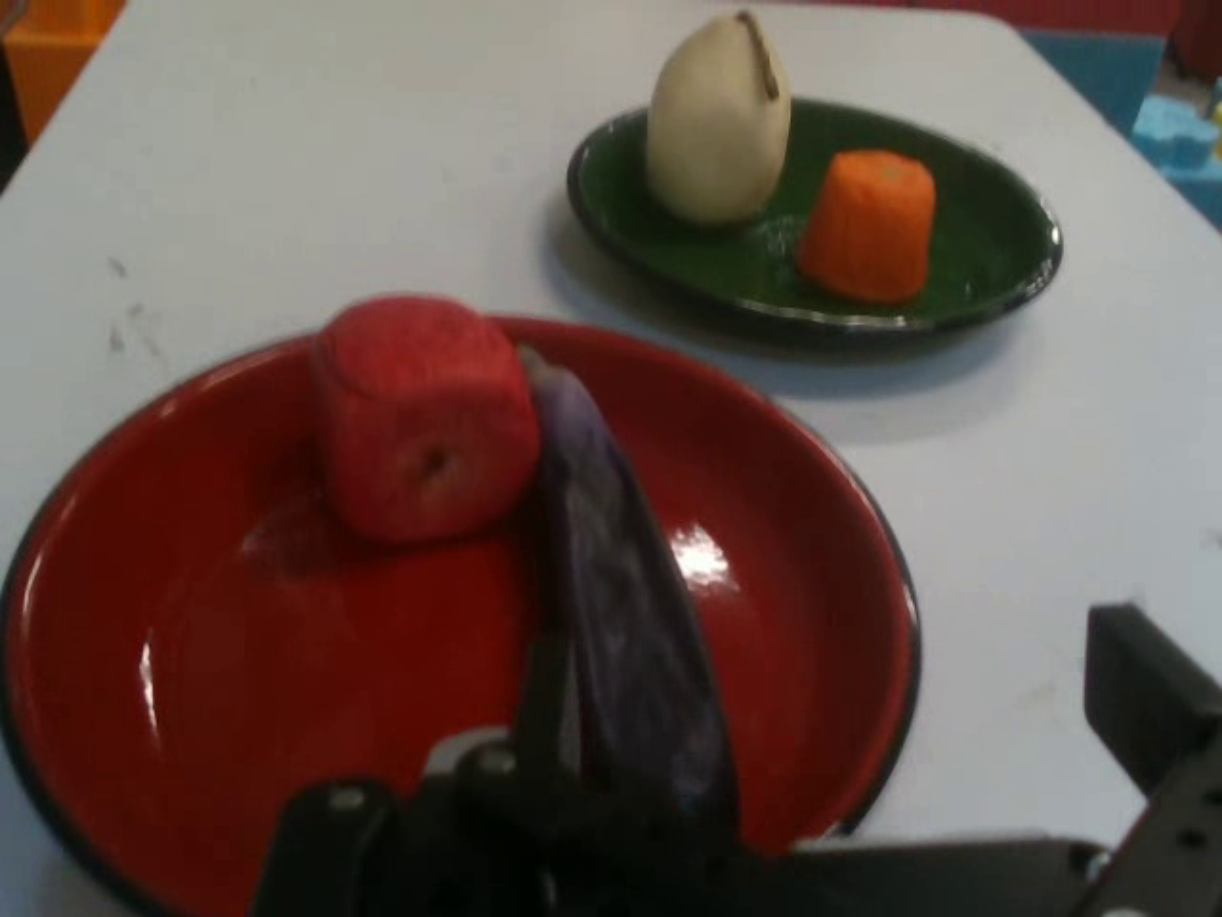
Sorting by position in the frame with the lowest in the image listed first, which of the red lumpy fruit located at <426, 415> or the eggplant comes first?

the eggplant

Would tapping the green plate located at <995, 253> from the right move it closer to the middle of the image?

yes

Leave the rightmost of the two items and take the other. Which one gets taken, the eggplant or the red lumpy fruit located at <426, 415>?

the red lumpy fruit

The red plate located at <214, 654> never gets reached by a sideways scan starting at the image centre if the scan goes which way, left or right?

right

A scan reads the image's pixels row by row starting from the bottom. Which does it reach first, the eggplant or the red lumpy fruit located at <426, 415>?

the eggplant

